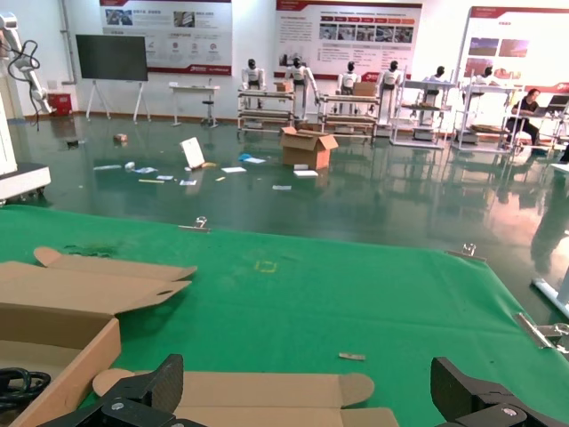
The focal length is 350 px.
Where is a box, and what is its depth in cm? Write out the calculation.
Location: (305, 147)
Opposite edges: (305, 164), (311, 130)
Size in the image = sqrt((311 - 305)**2 + (164 - 130)**2) = 35 px
True size ~ 40.3 cm
Distance from the camera = focal length * true size / size in the image = 350 * 40.3 / 35 = 403.0 cm
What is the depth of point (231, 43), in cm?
601.6
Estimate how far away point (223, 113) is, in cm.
636.9
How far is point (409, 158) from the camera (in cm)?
488.4
